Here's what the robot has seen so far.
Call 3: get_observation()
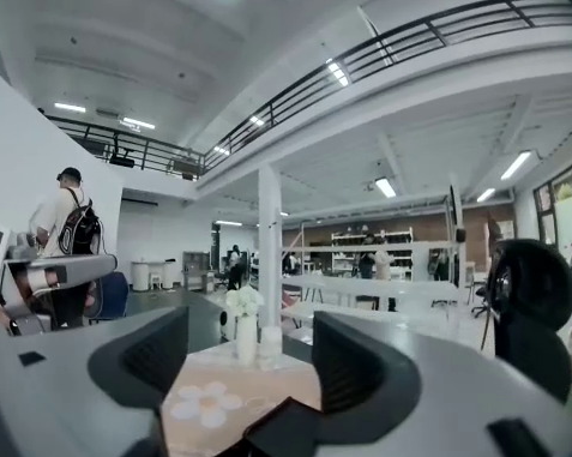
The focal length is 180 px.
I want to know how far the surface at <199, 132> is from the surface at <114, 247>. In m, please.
4.63m
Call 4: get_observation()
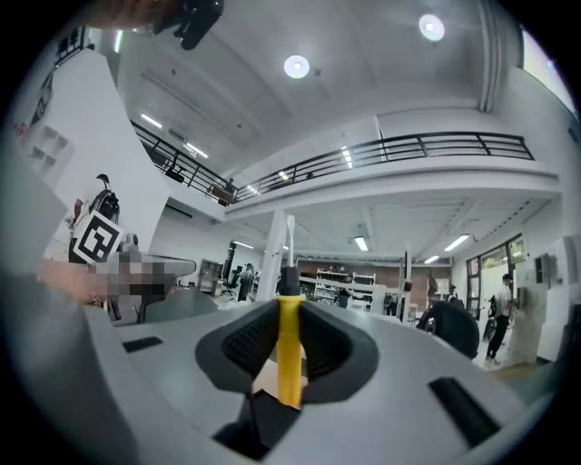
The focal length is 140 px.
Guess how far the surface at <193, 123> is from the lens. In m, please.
4.19m
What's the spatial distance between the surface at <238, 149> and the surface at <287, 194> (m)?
5.02m
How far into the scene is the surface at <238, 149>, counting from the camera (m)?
5.60m
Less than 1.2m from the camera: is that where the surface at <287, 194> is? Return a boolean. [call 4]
false
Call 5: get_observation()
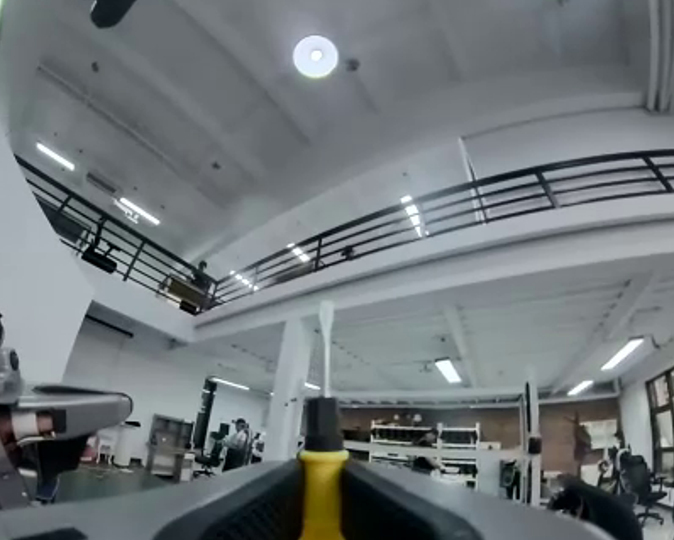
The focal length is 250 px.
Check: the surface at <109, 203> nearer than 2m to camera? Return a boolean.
false
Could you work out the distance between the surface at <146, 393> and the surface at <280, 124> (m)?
5.80m
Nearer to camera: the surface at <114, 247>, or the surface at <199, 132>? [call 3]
the surface at <114, 247>
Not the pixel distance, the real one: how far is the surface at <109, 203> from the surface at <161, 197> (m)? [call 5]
1.52m
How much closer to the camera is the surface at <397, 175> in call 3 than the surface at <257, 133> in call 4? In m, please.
1.67m
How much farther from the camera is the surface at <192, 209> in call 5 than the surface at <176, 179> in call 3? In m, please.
2.77m
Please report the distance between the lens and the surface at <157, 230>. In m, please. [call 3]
4.22m
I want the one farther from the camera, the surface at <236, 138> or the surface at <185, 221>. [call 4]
the surface at <236, 138>
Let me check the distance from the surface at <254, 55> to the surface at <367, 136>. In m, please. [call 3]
3.63m
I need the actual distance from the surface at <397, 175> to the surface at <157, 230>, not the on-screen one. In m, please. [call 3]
5.79m
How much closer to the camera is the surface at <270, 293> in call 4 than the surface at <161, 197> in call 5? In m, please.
3.90m
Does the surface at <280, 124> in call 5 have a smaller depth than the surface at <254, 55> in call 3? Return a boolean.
false
